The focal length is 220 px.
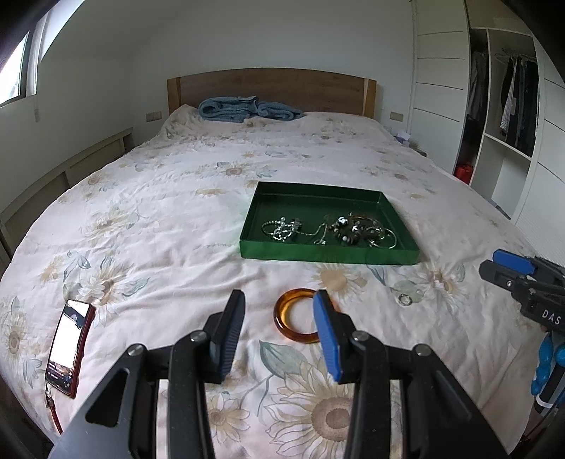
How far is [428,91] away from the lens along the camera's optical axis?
1337 millimetres

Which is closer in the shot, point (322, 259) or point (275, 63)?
point (322, 259)

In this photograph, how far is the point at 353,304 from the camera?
267mm

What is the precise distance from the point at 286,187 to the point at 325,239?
17.8 centimetres

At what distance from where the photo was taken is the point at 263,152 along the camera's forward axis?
80.9 centimetres

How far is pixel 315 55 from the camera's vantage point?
136.2cm

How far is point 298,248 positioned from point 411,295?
18.9cm

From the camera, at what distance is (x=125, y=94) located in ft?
4.207

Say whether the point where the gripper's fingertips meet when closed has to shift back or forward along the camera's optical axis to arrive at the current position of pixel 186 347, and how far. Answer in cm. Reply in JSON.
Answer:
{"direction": "back", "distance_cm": 6.3}

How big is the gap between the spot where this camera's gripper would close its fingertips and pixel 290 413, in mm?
142

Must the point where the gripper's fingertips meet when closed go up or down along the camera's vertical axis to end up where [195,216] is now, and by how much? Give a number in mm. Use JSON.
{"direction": "up", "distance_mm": 77}

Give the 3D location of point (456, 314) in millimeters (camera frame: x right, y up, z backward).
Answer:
(276, -120, -238)

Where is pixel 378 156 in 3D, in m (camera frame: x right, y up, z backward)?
(0.444, 0.363, -0.856)

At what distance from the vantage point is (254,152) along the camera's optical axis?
80.6cm

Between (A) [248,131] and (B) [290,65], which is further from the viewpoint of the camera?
(B) [290,65]

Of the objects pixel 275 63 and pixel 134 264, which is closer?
pixel 134 264

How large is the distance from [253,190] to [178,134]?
41.51 inches

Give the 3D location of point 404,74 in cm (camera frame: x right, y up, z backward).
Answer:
(125.9, 164.0, -143.2)

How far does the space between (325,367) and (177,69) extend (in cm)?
216.1

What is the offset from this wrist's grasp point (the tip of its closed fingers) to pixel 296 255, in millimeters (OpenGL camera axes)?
(25, 9, -195)

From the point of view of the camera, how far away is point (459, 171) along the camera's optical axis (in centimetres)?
129.9

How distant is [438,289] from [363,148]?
888 mm

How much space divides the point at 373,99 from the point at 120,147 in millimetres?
2346

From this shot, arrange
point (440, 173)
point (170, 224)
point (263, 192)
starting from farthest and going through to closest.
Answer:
point (440, 173) > point (263, 192) > point (170, 224)

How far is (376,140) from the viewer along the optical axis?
1.178m

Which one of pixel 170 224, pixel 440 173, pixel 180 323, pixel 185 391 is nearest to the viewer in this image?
pixel 185 391

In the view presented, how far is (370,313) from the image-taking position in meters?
0.254
